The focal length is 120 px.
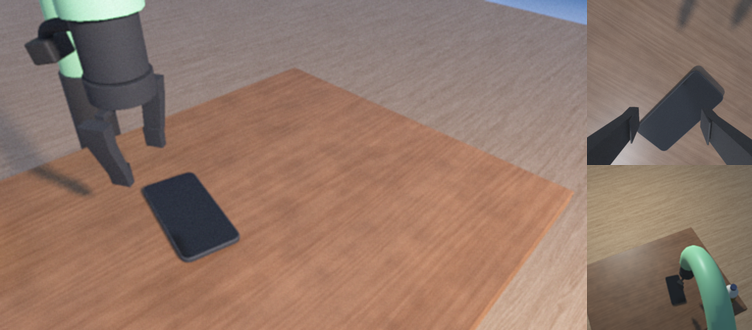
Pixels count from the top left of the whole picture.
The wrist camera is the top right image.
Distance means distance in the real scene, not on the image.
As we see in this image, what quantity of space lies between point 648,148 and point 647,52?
0.623 feet

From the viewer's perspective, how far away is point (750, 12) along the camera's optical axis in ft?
0.631

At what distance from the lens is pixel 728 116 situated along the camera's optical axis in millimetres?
239

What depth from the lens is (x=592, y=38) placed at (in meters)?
0.197

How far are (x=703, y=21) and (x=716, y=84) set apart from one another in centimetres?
10.9

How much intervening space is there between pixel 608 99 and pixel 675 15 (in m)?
0.185

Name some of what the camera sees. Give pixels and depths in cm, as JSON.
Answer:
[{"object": "phone", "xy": [679, 111], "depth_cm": 22.5}]

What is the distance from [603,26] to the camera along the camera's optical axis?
193mm

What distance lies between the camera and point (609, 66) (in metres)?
0.210

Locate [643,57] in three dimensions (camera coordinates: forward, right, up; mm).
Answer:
(207, -44, 42)

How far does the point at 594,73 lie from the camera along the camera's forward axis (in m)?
0.212

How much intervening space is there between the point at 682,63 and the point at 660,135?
0.140 meters

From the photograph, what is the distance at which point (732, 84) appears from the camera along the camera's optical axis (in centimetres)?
22.2

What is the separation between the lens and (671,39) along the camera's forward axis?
20.0 cm

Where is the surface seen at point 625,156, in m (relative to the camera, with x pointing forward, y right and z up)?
(0.259, -0.091, -0.152)
